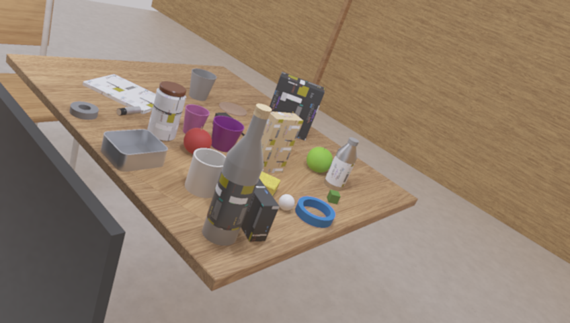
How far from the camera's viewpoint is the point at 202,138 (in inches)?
47.39

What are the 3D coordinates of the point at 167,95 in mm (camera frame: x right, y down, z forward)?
(-304, -170, 1183)

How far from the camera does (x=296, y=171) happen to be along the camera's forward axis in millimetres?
1368

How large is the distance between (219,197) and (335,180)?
51.1cm

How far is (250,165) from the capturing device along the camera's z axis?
0.865m

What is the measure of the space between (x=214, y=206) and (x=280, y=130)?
1.239ft

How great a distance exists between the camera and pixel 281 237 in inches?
41.10

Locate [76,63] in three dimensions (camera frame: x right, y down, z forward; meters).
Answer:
(-0.685, -0.321, 1.500)

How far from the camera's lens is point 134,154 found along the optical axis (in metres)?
1.045

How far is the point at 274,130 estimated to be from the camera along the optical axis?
1214mm

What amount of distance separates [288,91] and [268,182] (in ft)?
1.516

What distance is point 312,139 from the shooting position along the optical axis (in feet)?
5.378

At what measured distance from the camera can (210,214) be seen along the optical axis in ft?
3.047

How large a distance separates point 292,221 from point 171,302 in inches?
38.12

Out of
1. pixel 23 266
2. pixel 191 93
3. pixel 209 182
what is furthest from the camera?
pixel 191 93

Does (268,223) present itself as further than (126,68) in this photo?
No

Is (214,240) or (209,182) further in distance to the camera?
(209,182)

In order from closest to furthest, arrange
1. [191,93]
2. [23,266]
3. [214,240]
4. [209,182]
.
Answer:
[23,266]
[214,240]
[209,182]
[191,93]

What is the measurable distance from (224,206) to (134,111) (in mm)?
566

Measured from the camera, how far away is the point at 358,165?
62.14 inches

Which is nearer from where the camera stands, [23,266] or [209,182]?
[23,266]

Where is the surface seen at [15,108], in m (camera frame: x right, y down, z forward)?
(-0.451, -0.089, 0.763)

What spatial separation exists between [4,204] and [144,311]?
106.5 centimetres
